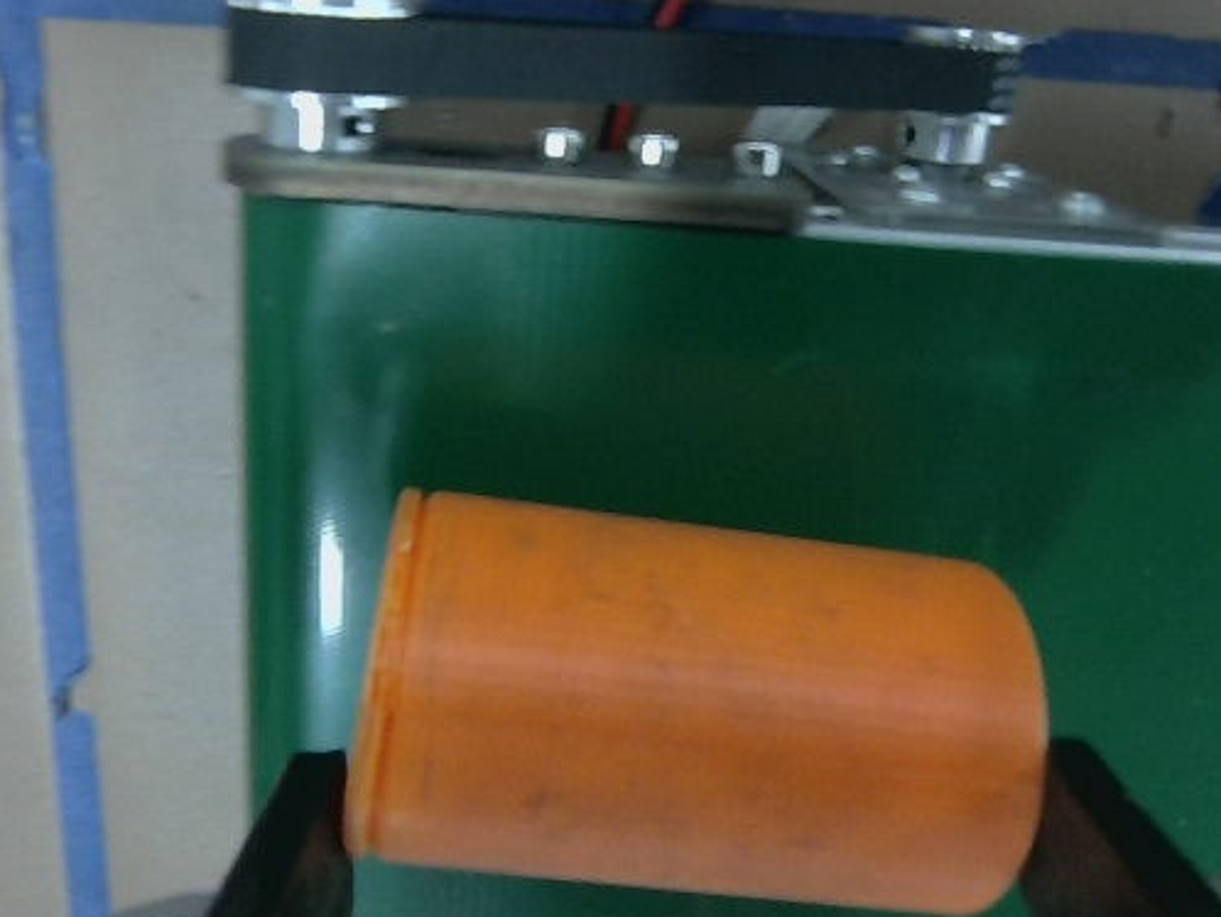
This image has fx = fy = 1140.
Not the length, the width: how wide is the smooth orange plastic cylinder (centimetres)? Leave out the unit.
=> 4.6
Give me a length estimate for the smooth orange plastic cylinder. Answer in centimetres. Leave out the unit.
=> 8.4
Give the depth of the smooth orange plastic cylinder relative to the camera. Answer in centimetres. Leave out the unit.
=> 14.0
